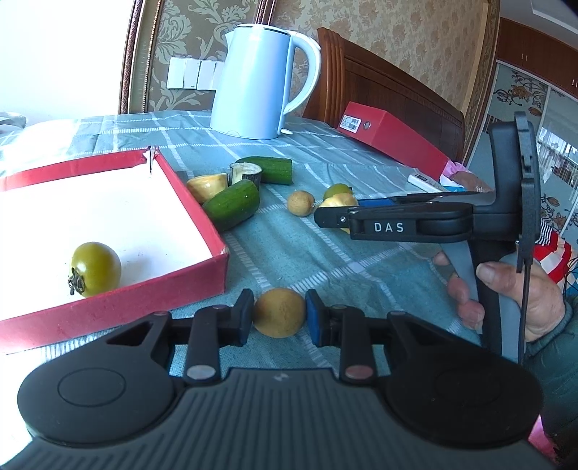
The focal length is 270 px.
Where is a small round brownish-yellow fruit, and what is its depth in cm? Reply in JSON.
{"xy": [280, 310], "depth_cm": 13.4}
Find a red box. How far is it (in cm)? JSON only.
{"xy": [368, 124], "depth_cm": 60.6}
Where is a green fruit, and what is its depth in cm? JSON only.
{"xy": [95, 265], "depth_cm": 12.5}
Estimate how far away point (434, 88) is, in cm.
141.2
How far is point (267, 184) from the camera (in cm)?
33.9
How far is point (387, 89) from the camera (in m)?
1.059
